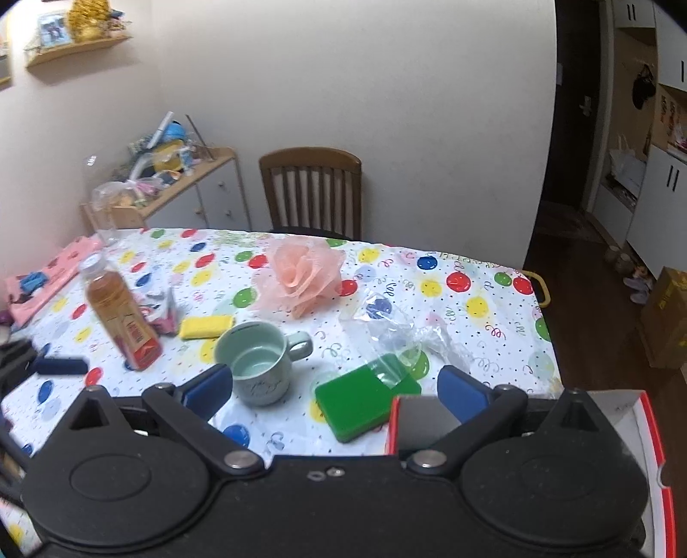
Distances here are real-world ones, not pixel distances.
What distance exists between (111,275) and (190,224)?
75.7cm

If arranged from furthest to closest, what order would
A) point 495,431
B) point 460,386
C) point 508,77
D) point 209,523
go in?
point 508,77
point 460,386
point 495,431
point 209,523

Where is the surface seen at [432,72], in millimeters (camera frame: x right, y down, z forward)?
(332, -761, 881)

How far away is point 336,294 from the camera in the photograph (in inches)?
19.78

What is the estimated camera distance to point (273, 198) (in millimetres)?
1316

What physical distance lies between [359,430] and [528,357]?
0.855 ft

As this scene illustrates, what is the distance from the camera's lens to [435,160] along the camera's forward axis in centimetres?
108.7

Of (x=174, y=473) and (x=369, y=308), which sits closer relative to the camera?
(x=174, y=473)

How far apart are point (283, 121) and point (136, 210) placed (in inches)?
26.21

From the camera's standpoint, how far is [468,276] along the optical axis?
0.53 meters

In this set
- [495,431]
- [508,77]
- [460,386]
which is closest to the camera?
[495,431]

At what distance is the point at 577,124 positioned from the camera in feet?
6.13

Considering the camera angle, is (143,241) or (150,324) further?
(143,241)

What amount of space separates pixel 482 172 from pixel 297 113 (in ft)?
2.44

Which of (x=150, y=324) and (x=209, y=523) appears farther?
(x=150, y=324)

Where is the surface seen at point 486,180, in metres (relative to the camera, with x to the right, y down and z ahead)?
(0.574, -0.429, 1.081)

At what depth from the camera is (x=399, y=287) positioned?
518 mm

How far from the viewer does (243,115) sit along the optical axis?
1130mm

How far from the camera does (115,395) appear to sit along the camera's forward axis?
14.74 inches

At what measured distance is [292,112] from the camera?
109.2cm

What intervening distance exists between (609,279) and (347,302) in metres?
2.13

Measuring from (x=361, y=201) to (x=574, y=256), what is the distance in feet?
5.48

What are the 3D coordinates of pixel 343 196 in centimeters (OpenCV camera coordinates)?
(2.6, -37.4, 120.8)
